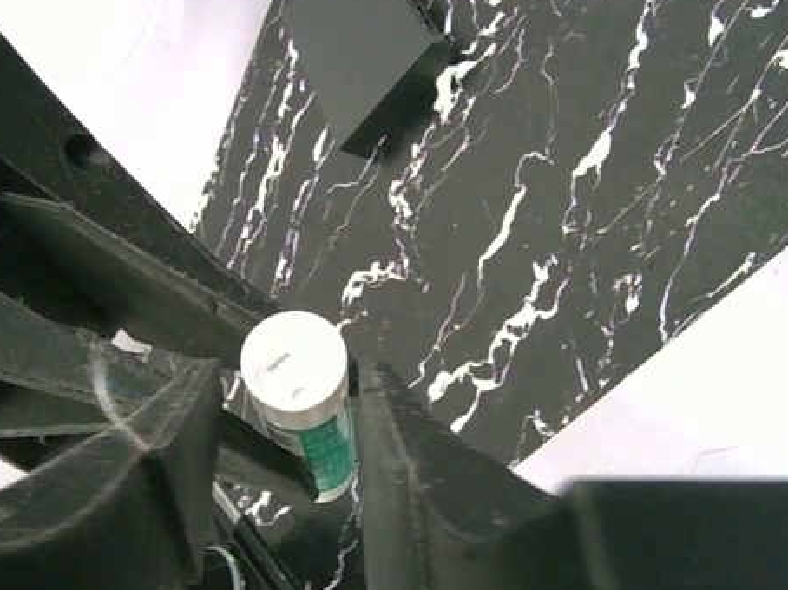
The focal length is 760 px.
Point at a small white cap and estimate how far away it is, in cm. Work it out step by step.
Pixel: (294, 349)
Opposite edges: (271, 316), (323, 420)
Size in pixels = √((323 - 271)² + (420 - 316)²) = 116 px
True size ≈ 2.2 cm
Distance from the camera = focal length × true size / size in pixels = 760 × 2.2 / 116 = 14.4 cm
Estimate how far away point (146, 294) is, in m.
0.171
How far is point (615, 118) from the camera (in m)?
0.398
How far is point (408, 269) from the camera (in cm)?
49.7
